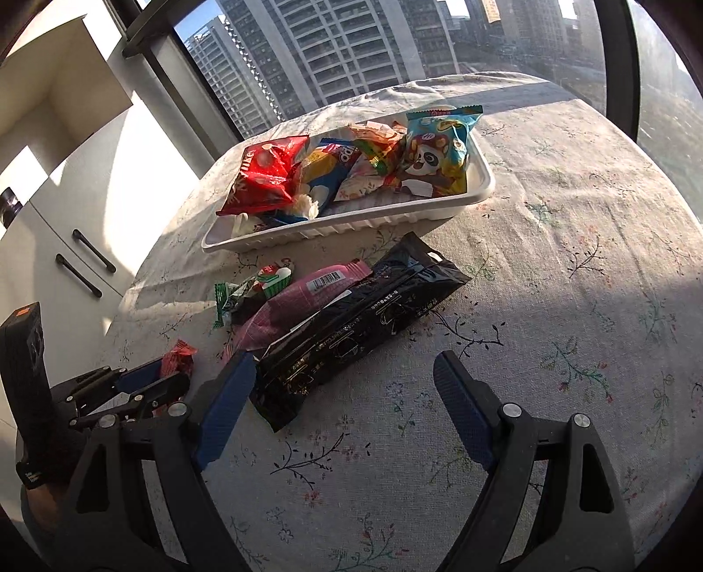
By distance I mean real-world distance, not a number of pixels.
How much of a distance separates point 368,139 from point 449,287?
156 mm

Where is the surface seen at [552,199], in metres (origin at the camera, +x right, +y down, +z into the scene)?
(0.168, -0.067, 0.164)

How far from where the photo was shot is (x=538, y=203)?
0.17 m

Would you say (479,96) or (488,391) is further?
(479,96)

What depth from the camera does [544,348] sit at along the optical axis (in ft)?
0.37

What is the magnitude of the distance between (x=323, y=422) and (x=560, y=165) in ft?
0.97

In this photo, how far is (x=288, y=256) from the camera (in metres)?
0.24

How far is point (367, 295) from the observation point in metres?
0.15

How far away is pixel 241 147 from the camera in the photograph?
0.59m

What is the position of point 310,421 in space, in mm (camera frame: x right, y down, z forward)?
(-19, 79, 142)

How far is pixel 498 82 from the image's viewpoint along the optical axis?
35.3 cm

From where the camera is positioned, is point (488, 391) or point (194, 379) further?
point (194, 379)

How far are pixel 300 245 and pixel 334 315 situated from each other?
116mm

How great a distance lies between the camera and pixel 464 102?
325mm

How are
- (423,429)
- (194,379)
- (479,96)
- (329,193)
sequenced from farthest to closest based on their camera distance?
(479,96) > (329,193) > (194,379) > (423,429)

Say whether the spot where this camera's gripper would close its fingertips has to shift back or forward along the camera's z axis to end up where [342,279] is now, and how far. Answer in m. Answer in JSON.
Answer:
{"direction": "forward", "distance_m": 0.041}

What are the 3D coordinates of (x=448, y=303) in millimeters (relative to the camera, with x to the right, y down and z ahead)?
(63, 12, 155)

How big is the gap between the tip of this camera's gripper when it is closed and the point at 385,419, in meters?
0.04

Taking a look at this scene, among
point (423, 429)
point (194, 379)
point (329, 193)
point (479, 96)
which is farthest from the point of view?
point (479, 96)

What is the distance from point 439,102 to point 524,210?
0.992 ft

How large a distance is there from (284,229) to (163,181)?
0.58m

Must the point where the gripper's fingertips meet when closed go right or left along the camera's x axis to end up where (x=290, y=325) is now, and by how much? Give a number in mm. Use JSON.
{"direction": "left", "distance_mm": 33}

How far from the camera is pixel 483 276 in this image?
0.511ft

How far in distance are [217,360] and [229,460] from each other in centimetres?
8.3

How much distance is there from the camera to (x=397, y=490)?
10.3cm

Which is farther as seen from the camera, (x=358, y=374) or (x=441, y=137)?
(x=441, y=137)

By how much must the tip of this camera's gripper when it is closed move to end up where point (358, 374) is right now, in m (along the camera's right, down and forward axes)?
(0.008, 0.015, 0.021)
